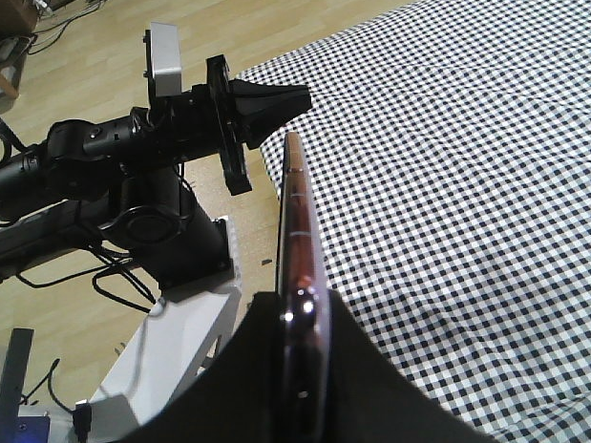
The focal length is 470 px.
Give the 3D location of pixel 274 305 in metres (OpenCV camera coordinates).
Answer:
(-0.005, 0.019, 0.108)

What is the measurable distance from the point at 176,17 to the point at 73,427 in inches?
103.20

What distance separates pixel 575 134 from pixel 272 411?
984mm

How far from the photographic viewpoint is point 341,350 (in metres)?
0.088

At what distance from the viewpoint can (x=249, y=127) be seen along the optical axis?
399 millimetres

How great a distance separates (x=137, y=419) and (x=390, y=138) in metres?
0.723

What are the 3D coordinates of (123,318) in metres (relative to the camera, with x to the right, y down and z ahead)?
(-0.543, 0.307, 1.513)

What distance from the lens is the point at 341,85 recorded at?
1.165m

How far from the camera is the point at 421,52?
3.746 feet

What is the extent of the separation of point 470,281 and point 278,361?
74.3 centimetres

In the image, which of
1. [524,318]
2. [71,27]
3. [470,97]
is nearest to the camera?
[524,318]

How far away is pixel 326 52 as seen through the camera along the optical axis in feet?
4.207

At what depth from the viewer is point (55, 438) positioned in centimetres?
49.6

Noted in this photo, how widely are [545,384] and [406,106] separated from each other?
62.5cm

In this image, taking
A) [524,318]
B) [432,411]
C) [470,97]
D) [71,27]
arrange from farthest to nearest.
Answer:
[71,27]
[470,97]
[524,318]
[432,411]

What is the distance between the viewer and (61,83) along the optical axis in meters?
2.591

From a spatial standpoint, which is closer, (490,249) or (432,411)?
(432,411)

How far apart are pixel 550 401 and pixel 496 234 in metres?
0.272

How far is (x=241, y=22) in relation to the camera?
2484 millimetres

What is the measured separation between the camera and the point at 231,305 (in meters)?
0.599

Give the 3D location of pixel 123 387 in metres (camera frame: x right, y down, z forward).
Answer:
(-0.194, 0.187, 0.543)

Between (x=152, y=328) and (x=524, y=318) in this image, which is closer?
(x=152, y=328)
